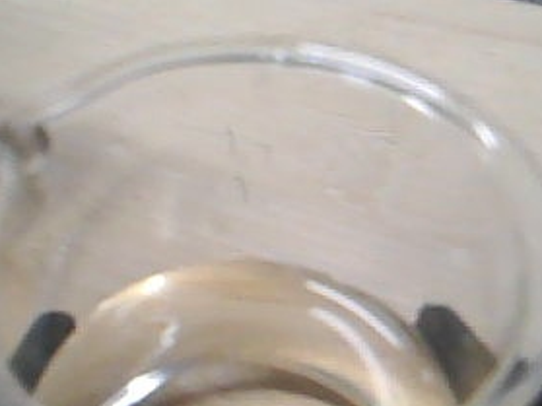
**Question:** Between the surface at (138, 68) and the surface at (10, 232), how far is it? Use millimeters. Format: JSON
**Answer:** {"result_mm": 50}

**Question:** Depth comparison between the surface at (138, 68) and the surface at (10, 232): which is farther? Format: JSON
**Answer:** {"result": "surface at (138, 68)"}

**Question:** How much distance lies between the surface at (0, 311) and the surface at (506, 218), point to point? Use millimeters. Format: JSON
**Answer:** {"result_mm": 83}

